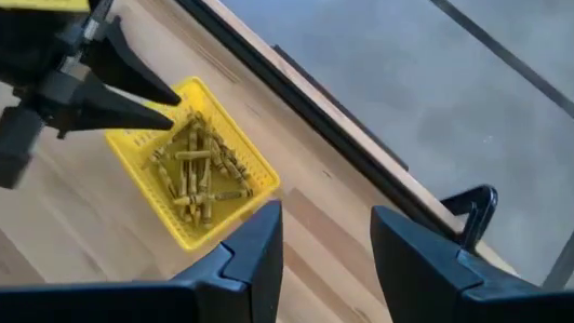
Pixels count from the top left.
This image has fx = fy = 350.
| larger camera distance the surface at (221, 247) or the surface at (236, 79) | The surface at (236, 79). |
| est. distance the surface at (419, 81) to the clamp at (475, 206) | 1.254m. |
| the surface at (366, 22) → the surface at (455, 160) length | 0.743m. |
| nearer item, the surface at (419, 81) vs the surface at (186, 144) | The surface at (186, 144). |
| the surface at (156, 241)–the surface at (236, 79) distance | 0.217m. |
| the surface at (366, 22) range from camera | 1.601m. |
